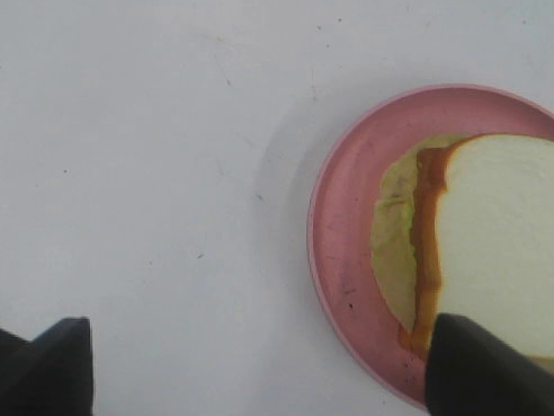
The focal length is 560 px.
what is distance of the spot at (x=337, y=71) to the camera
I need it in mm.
394 mm
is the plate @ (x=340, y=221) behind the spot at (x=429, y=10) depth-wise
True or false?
false
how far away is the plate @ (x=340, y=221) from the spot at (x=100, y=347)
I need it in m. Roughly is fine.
0.17 m
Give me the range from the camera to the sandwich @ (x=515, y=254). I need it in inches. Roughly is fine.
13 in
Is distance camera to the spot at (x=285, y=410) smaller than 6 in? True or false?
false
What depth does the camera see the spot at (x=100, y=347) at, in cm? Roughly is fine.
33 cm
